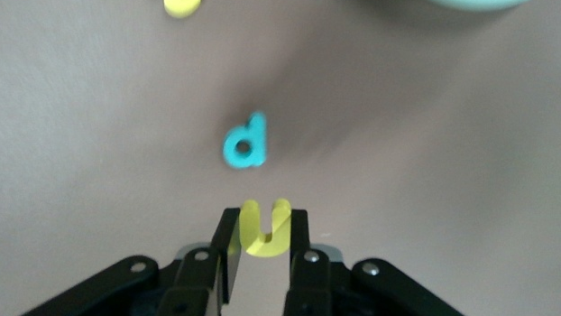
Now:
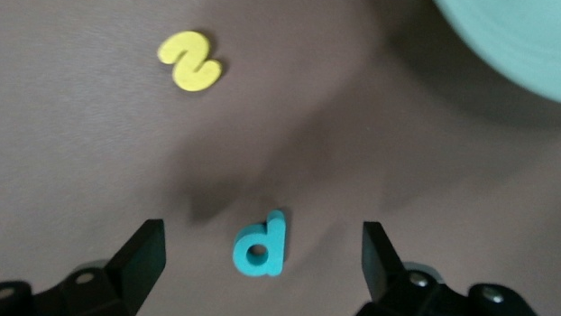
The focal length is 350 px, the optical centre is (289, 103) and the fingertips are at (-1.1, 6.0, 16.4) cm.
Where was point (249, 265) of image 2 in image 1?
[237, 158]
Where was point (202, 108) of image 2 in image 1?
[189, 32]
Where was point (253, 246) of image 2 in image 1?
[239, 141]
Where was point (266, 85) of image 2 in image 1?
[237, 8]
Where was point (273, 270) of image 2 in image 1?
[257, 161]
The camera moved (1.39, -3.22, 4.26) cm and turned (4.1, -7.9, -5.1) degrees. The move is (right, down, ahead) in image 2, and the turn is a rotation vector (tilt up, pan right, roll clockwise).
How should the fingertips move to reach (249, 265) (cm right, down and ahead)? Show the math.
Match in image 1: (237, 158)
Lens distortion: small
Corrected for the turn = (237, 158) rotated by (-4.1, 7.9, 5.1) degrees = (279, 180)
Disparity in y = 180 - 265 = -85 px
Pixels from centre = 180 - 103 = 77 px
Depth = (focal length × move down - pixels from centre × move ahead) / disparity = (350 × (-3.22) - 77 × 4.26) / (-85) = (-1127 - 328.02) / (-85) = -1455.02 / (-85) = 17.1 cm
Right of the camera = (x - centre x) × depth / focal length = (249 - 289) × 17.1 / 350 = -2.0 cm
Down from the camera = (y - centre y) × depth / focal length = (265 - 103) × 17.1 / 350 = 7.9 cm
From the fingertips = (right, down, depth) - fingertips = (-2.0, 7.9, 17.1) - (-1.1, 6.0, 16.4) = (-0.9, 1.9, 0.7) cm
Is that point where the fingertips would close? no
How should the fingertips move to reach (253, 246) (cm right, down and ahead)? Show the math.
Match in image 1: (239, 141)
Lens distortion: small
Corrected for the turn = (239, 141) rotated by (-4.1, 7.9, 5.1) degrees = (283, 164)
Disparity in y = 164 - 246 = -82 px
Pixels from centre = 164 - 103 = 61 px
Depth = (focal length × move down - pixels from centre × move ahead) / disparity = (350 × (-3.22) - 61 × 4.26) / (-82) = (-1127 - 259.86) / (-82) = -1386.86 / (-82) = 16.9 cm
Right of the camera = (x - centre x) × depth / focal length = (253 - 289) × 16.9 / 350 = -1.7 cm
Down from the camera = (y - centre y) × depth / focal length = (246 - 103) × 16.9 / 350 = 6.9 cm
From the fingertips = (right, down, depth) - fingertips = (-1.7, 6.9, 16.9) - (-1.1, 6.0, 16.4) = (-0.6, 0.9, 0.5) cm
Is that point where the fingertips would close? maybe
